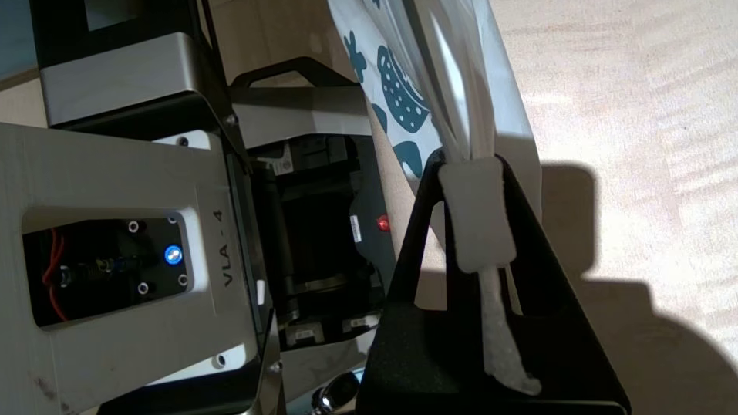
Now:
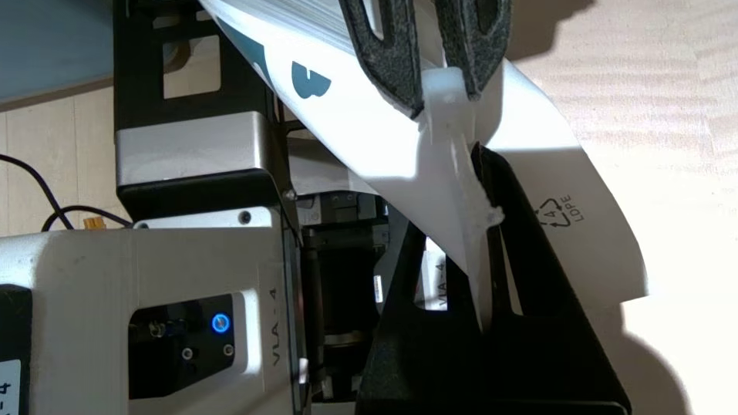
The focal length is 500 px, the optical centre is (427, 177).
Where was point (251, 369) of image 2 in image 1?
[197, 287]
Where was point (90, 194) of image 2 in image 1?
hidden
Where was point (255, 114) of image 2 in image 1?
[181, 35]
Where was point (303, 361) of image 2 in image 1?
[261, 282]
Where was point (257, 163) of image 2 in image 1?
[188, 86]
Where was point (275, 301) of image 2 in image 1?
[222, 224]
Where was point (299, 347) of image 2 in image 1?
[256, 271]
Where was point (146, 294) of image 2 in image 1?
[46, 195]
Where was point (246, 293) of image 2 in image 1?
[185, 213]
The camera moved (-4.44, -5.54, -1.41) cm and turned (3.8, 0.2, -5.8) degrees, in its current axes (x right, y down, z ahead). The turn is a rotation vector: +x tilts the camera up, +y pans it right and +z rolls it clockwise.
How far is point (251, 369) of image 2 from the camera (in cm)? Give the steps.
In image 1: (197, 287)
Lens distortion: small
Without the rotation = (197, 287) rotated by (-3.8, -0.2, 5.8) degrees = (179, 298)
Disparity in x = 179 - 251 = -72 px
Pixels from centre = 179 - 427 = -248 px
Depth = (focal length · move right - pixels from centre · move ahead) / disparity = (500 · (-4.44) - (-248) · (-1.41)) / (-72) = (-2220 - 349.68) / (-72) = -2569.68 / (-72) = 35.7 cm
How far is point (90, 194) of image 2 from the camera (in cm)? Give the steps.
In image 1: hidden, so can't triangulate
Depth ≈ 116.1 cm
